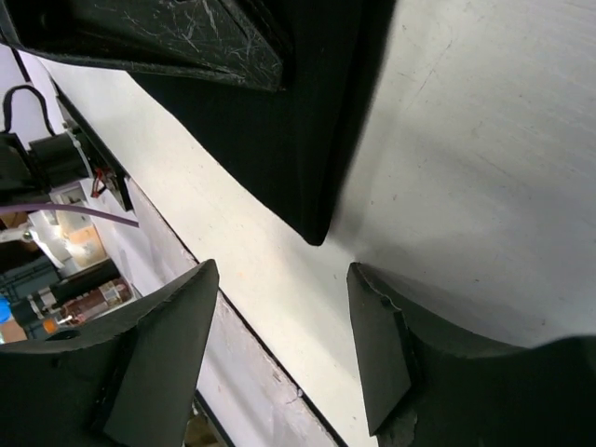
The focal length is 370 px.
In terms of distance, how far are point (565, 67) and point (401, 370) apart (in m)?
0.068

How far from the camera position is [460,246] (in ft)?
0.344

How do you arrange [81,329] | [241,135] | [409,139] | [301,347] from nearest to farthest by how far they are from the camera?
[81,329], [409,139], [241,135], [301,347]

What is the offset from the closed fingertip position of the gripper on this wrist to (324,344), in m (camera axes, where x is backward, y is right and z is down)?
(-0.051, 0.021, 0.047)

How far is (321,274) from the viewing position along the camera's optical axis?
0.171 metres

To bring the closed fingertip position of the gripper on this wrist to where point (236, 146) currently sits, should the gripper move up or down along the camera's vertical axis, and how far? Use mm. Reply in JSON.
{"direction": "up", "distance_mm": 51}

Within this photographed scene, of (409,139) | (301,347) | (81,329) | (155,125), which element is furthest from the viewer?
(155,125)

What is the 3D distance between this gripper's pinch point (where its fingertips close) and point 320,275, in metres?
0.029

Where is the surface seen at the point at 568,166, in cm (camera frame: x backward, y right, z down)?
(-7.6, 5.7, -1.3)

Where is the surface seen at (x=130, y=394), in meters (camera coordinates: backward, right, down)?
(-0.073, -0.034, 0.033)

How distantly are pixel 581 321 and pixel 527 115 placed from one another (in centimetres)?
5.2

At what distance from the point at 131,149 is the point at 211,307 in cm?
25.1

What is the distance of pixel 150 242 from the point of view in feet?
1.504

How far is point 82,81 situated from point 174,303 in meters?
0.374

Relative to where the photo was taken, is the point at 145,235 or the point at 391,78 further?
the point at 145,235

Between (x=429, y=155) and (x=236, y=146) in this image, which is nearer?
(x=429, y=155)

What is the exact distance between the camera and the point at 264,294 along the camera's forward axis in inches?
9.29

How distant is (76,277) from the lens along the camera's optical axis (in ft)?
2.933

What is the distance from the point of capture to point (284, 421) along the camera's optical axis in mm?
327

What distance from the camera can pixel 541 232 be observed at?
8.6 centimetres

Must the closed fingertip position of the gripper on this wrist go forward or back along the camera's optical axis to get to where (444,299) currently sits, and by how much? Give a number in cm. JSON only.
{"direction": "back", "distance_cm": 3.1}

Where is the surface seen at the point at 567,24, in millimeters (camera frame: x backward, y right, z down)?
(-66, 49, -37)

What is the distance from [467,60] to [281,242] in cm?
12.5

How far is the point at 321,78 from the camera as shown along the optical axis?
10.5 centimetres

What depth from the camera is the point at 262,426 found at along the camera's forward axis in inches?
16.64

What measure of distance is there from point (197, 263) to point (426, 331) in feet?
0.908

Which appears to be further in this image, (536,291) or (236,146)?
(236,146)
